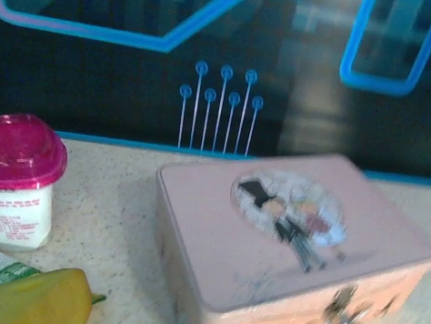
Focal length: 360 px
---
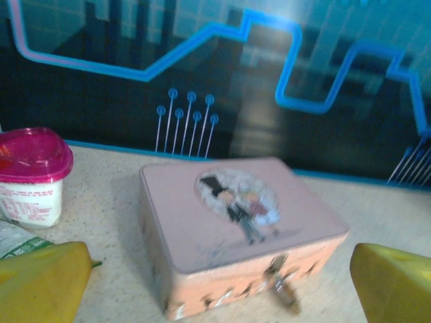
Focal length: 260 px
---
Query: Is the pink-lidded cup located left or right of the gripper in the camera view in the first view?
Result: left
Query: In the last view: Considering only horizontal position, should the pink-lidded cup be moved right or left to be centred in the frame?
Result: right
